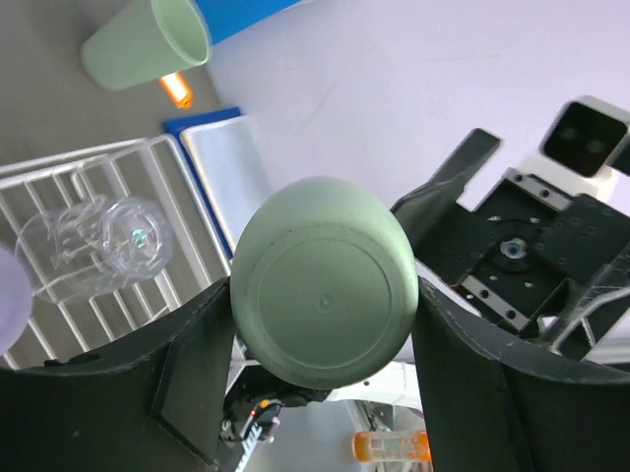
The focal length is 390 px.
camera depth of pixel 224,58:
28 in
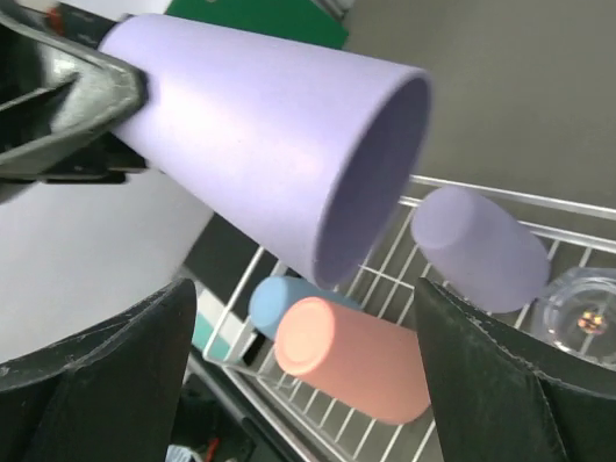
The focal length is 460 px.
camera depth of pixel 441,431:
5 in
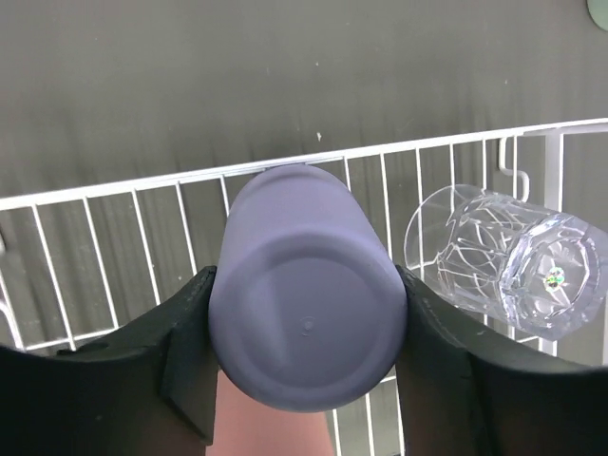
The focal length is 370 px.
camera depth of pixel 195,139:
10 in
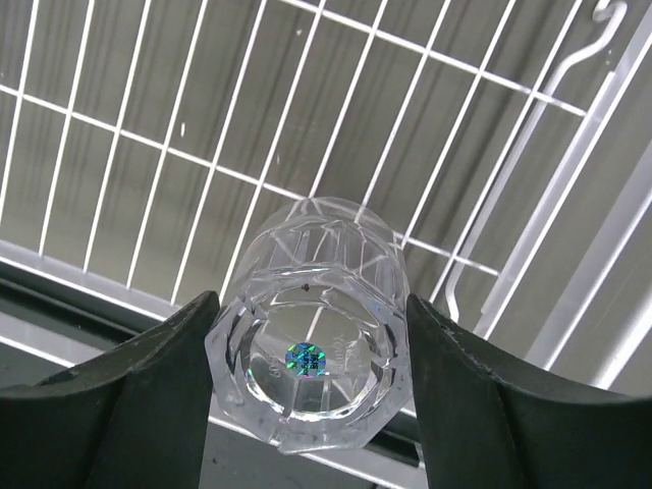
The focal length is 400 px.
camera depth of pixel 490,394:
3 in
